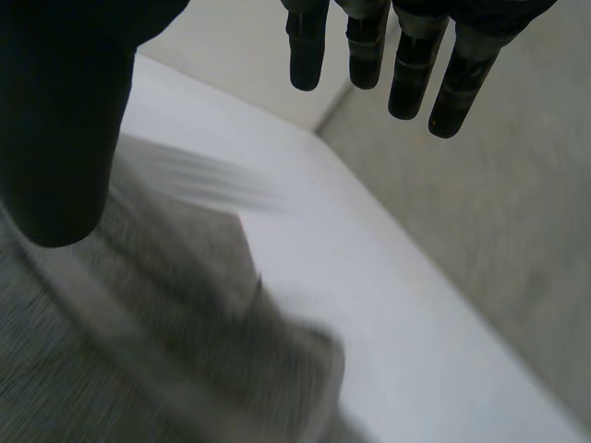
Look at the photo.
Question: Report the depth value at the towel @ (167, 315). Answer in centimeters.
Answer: I'd estimate 24.3 cm.

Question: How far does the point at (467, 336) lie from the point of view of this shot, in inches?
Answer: Its depth is about 22.4 in.

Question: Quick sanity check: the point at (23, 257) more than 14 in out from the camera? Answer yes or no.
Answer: no

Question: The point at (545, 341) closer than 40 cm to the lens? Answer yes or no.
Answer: no

